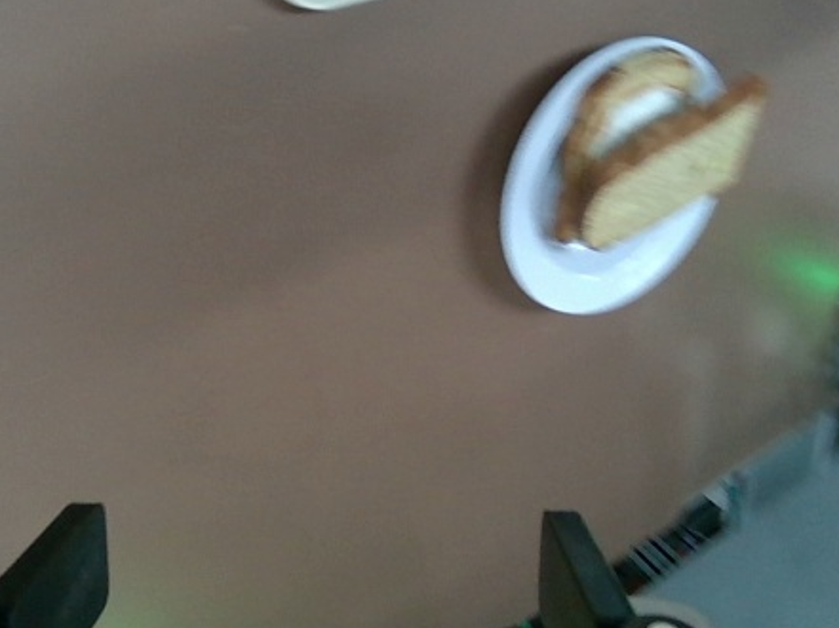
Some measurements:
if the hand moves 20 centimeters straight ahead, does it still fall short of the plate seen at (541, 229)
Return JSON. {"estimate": true}
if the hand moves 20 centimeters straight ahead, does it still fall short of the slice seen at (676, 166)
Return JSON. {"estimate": true}
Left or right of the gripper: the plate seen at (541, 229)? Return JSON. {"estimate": "right"}
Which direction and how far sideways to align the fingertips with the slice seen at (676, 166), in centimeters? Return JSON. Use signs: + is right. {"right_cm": 22.5}
